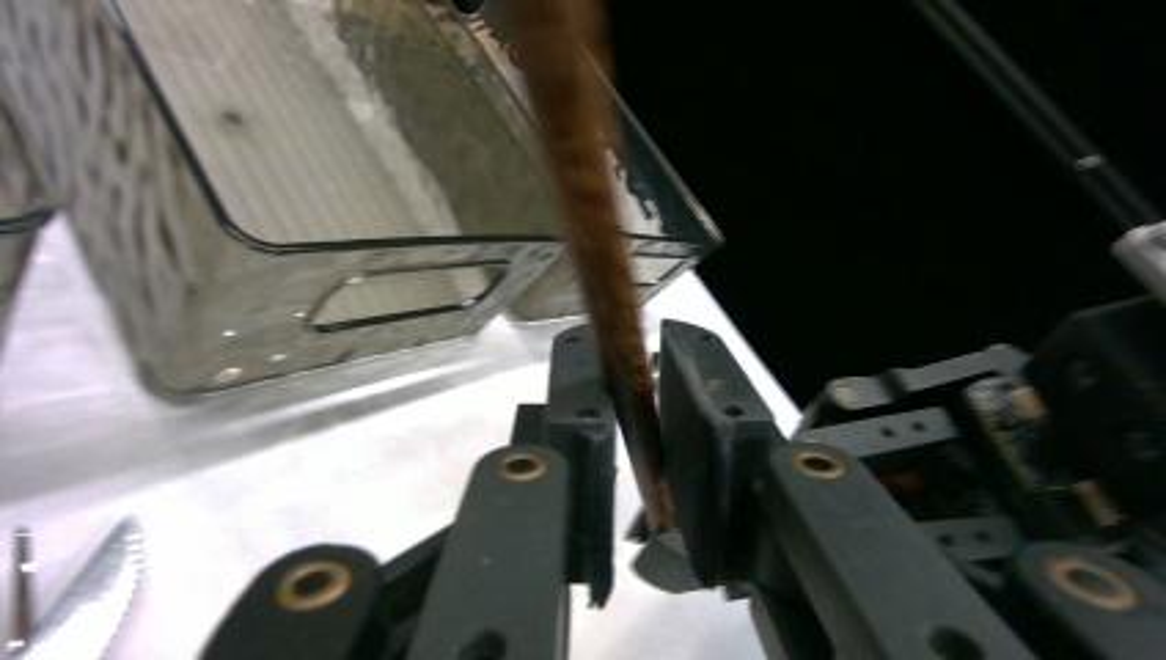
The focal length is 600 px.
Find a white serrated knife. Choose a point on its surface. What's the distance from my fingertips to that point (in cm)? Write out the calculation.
Where the fingertips would meet: pixel (633, 370), depth ≈ 11.4 cm
White serrated knife: pixel (83, 589), depth ≈ 14.5 cm
Forward = object depth − fingertip depth = 14.5 − 11.4 = 3.1 cm
Right of the fingertips ≈ -13.1 cm
Down from the fingertips ≈ 5.6 cm
Straight-line distance = √(forward² + right² + down²) = √(3.1² + (-13.1)² + 5.6²) = 14.6 cm
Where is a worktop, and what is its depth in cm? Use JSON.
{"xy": [342, 455], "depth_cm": 21.2}
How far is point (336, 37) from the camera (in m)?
0.35
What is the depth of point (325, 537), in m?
0.19
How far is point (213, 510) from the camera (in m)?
0.17
